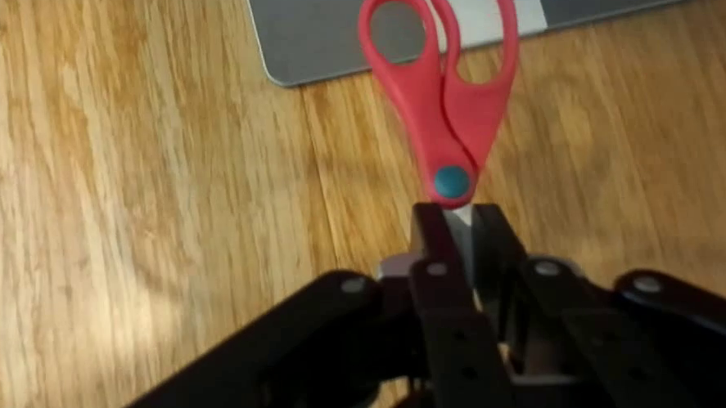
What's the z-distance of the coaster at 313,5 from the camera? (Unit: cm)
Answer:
The depth is 25.6 centimetres.
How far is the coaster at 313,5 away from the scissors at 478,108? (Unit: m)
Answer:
They're about 0.111 metres apart.
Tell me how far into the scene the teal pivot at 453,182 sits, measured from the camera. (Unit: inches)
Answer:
6.8 inches.
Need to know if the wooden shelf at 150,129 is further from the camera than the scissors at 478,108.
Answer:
yes
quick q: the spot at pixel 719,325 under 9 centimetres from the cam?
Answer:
no
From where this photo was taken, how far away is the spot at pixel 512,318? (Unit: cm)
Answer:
About 13.5 centimetres from the camera.
